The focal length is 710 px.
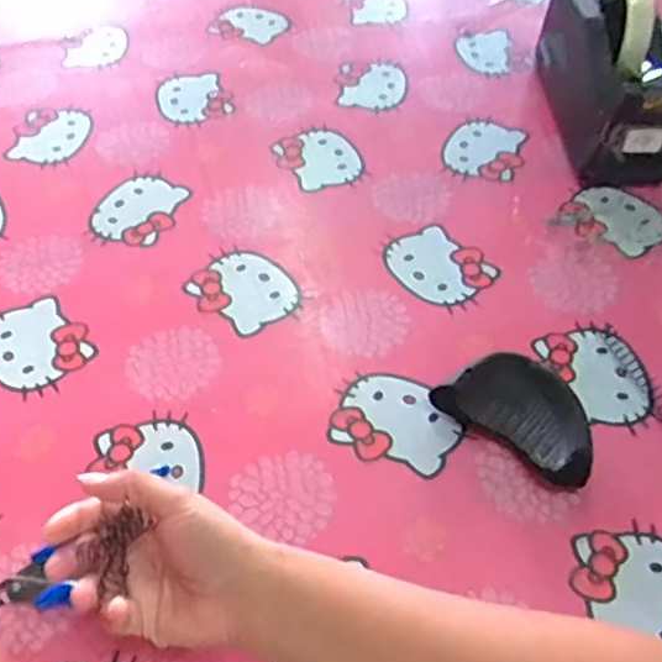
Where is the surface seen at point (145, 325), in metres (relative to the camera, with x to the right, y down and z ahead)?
(-0.141, -0.004, 0.533)

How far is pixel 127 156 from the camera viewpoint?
64.4 centimetres

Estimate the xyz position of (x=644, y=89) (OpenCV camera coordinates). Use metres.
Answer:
(0.248, -0.192, 0.579)

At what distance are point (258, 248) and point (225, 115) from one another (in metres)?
0.181

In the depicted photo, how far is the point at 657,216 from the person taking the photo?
0.616 meters

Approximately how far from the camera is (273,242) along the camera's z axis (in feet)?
1.919

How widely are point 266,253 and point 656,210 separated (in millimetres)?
331

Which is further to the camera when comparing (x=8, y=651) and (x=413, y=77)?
(x=413, y=77)

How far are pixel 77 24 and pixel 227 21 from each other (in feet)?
0.559

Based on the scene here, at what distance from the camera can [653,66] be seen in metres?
0.619

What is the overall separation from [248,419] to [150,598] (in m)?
0.144

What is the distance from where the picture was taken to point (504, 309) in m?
0.556

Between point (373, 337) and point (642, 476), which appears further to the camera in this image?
point (373, 337)

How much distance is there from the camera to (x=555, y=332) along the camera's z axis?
21.40 inches

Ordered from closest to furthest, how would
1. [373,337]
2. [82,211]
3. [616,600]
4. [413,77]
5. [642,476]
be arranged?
1. [616,600]
2. [642,476]
3. [373,337]
4. [82,211]
5. [413,77]

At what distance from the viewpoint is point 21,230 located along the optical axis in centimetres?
58.6

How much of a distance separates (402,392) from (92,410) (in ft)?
0.713

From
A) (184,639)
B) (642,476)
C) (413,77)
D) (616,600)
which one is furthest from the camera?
(413,77)

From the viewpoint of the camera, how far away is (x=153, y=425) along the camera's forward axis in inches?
19.07

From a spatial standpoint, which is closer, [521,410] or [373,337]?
[521,410]

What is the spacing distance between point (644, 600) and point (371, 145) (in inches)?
16.75

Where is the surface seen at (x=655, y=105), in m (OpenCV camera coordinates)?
(0.258, -0.180, 0.583)

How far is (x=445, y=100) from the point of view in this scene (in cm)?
70.1
